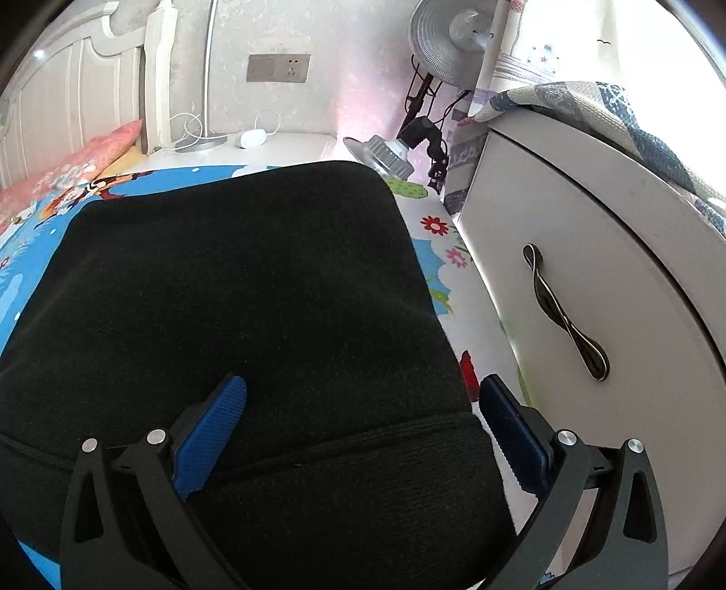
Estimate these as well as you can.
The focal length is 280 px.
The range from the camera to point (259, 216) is 0.151 m.
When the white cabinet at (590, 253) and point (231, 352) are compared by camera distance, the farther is the white cabinet at (590, 253).
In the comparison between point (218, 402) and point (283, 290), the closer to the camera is point (218, 402).
